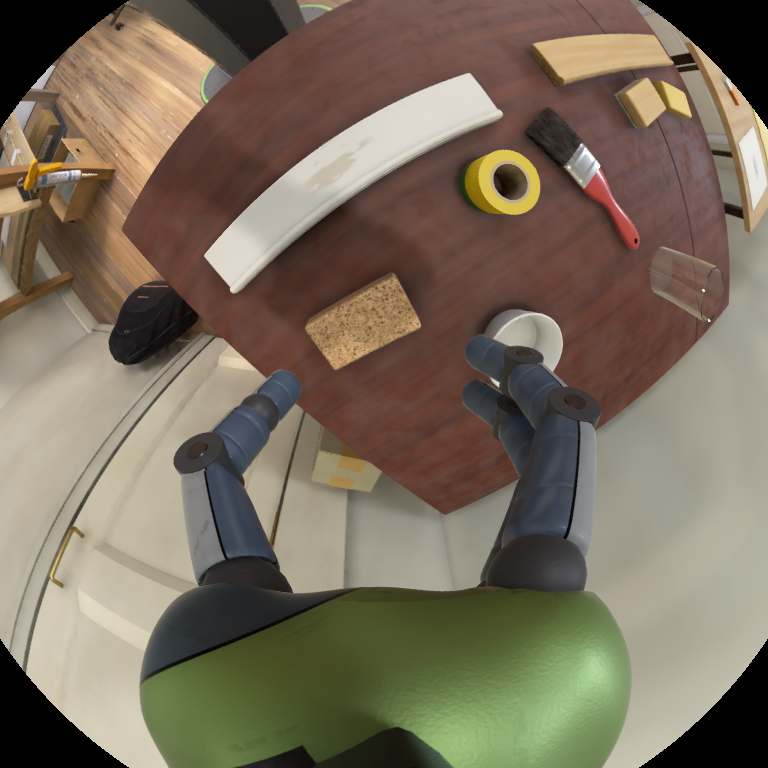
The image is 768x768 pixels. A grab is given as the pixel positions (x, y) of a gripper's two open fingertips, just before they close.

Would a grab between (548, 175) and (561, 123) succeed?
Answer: No

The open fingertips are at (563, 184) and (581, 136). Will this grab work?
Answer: Yes

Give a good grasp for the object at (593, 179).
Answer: [[568, 194], [598, 156]]

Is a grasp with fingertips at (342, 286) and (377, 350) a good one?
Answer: Yes

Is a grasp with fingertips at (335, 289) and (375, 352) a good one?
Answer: Yes

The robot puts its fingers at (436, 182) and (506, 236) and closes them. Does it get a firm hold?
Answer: No

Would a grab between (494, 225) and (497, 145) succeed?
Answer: Yes

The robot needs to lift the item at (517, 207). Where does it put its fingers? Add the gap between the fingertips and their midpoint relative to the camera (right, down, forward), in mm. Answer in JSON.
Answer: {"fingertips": [[483, 146], [507, 223]], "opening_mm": 83, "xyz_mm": [108, -192, 204]}

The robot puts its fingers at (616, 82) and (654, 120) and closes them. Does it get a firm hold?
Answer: Yes

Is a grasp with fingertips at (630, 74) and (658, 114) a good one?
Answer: Yes

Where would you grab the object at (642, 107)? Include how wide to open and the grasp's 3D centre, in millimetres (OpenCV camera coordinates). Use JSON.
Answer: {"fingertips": [[609, 86], [639, 136]], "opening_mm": 80, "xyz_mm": [317, -358, 126]}

